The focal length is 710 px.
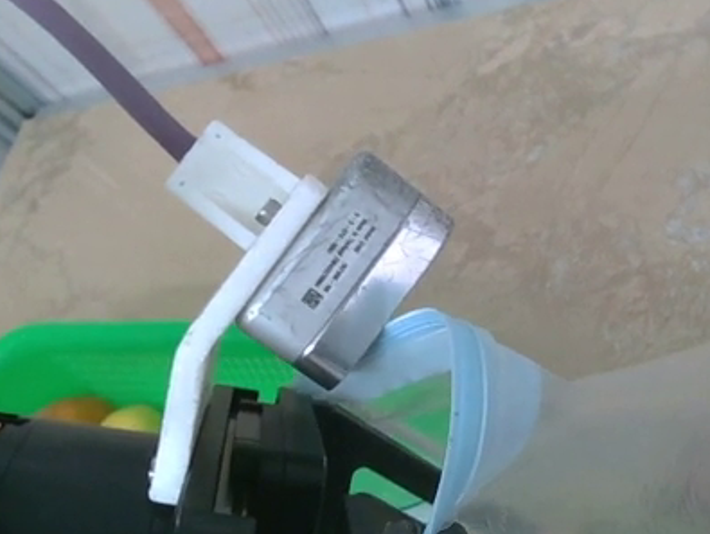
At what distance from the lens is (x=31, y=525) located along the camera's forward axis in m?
0.135

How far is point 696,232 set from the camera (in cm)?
40.7

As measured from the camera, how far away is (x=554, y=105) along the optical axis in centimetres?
50.9

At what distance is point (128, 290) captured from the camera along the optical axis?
2.059ft

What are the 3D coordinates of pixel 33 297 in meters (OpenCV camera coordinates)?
(-0.300, 0.030, 0.689)

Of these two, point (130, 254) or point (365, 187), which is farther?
point (130, 254)

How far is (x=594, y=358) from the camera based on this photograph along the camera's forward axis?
397mm

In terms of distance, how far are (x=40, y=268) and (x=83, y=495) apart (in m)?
0.623

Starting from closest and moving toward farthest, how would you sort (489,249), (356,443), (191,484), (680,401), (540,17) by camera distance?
1. (191,484)
2. (356,443)
3. (680,401)
4. (489,249)
5. (540,17)

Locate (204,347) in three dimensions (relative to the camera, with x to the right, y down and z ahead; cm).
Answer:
(-2.7, 1.5, 13.2)

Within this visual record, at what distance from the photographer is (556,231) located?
17.87 inches

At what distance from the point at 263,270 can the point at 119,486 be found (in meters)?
0.053

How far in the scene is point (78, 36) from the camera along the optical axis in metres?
0.176

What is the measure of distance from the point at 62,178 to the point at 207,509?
2.377 feet

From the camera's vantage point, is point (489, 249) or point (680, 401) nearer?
point (680, 401)

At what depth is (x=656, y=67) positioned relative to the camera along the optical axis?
1.587ft

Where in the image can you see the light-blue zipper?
[468, 409]

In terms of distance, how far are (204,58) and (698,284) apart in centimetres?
57.7
